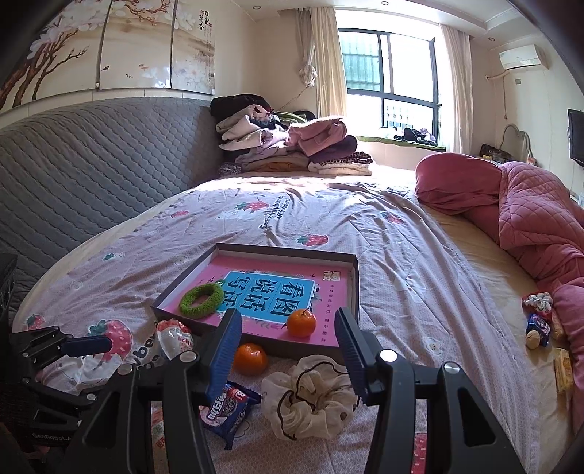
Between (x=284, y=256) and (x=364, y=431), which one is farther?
(x=284, y=256)

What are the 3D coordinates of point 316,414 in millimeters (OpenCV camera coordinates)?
(24, 145, 166)

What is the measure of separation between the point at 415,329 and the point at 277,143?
137.0 cm

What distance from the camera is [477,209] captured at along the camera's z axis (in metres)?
0.563

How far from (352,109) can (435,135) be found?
1380mm

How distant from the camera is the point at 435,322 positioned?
0.917ft

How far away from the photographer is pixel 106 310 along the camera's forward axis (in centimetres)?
31.5

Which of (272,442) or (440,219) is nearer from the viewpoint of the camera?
(272,442)

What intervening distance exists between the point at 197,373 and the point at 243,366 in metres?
0.181

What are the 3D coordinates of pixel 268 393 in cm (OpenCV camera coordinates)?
(-1.8, 11.9, 16.6)

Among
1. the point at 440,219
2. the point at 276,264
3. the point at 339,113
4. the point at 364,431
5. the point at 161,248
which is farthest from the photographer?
the point at 339,113

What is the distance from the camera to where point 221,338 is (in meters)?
0.091

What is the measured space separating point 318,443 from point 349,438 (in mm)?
31

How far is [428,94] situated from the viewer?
2.267 m

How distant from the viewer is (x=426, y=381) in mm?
63

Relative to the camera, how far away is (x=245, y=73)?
1.947 meters

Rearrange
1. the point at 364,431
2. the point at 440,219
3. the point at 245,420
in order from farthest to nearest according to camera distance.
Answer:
the point at 440,219 → the point at 245,420 → the point at 364,431

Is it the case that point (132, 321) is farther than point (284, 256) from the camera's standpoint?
No

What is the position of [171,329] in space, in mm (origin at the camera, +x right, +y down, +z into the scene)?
(-146, 92, 237)

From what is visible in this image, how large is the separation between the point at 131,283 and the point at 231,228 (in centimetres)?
30.7

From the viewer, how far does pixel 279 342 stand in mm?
247

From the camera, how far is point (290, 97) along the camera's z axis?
2.318m

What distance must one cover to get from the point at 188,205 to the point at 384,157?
101.37 inches
